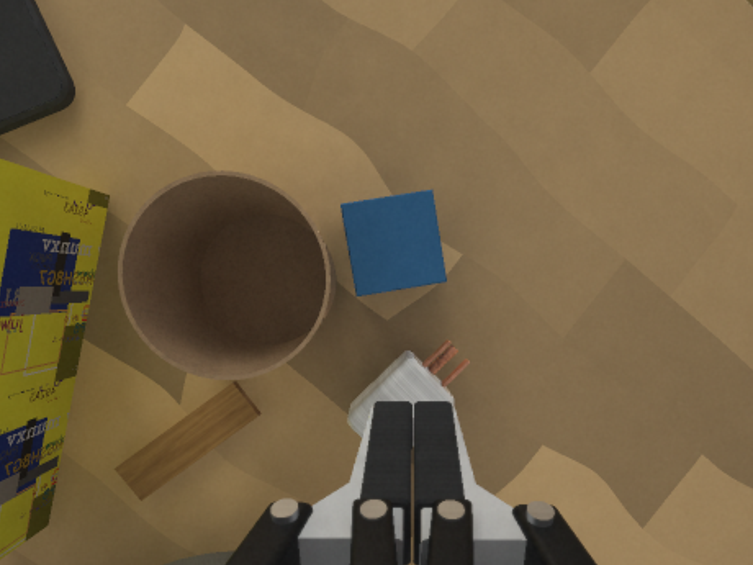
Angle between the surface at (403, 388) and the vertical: 89 deg
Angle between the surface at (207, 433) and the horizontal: 0 deg
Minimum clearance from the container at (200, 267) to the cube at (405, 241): 0.3 in
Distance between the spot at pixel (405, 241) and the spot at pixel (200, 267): 4.0 in
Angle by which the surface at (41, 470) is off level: 90 deg
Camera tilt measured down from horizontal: 89 deg
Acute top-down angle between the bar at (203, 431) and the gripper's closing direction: 36 deg
